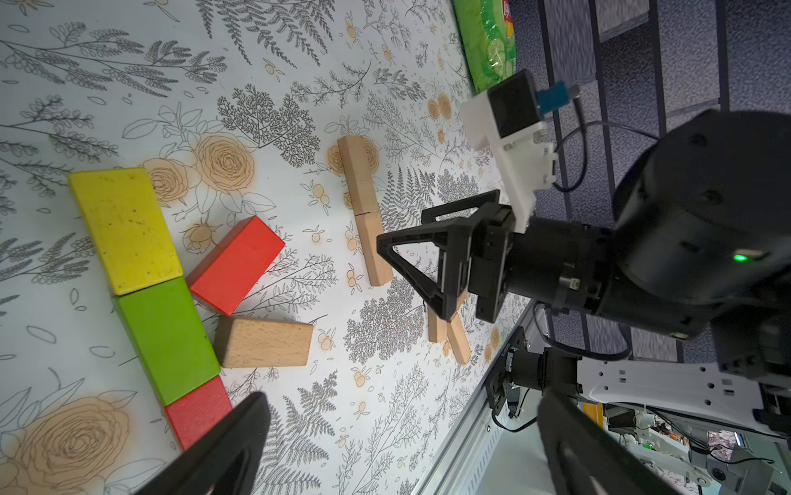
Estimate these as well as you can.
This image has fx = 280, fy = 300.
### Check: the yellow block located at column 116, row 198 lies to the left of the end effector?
yes

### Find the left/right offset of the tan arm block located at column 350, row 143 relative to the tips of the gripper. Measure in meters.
0.049 meters to the left

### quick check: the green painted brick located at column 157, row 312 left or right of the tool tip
left

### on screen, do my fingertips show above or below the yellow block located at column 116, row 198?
below

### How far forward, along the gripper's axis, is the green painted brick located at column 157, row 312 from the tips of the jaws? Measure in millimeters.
approximately 57 millimeters

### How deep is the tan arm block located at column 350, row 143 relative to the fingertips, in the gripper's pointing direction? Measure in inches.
approximately 9.2 inches

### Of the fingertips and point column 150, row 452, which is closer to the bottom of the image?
point column 150, row 452

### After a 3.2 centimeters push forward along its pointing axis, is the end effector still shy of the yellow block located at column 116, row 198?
yes

